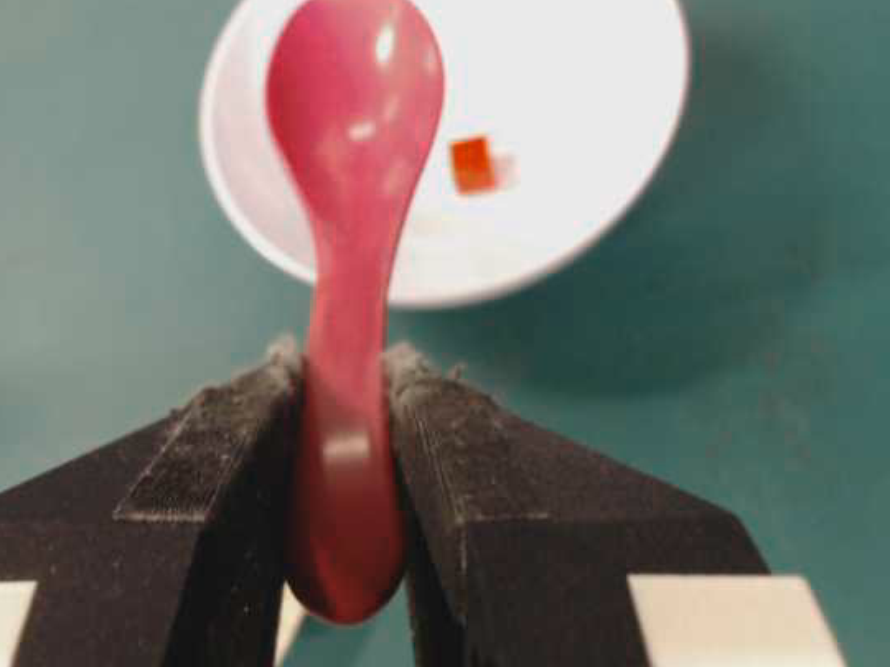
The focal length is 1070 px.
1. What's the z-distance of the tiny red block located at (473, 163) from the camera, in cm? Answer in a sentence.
The distance between the lens and the tiny red block located at (473, 163) is 37.5 centimeters.
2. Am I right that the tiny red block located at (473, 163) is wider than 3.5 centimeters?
No.
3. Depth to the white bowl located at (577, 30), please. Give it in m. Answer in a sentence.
The distance between the lens and the white bowl located at (577, 30) is 0.366 meters.
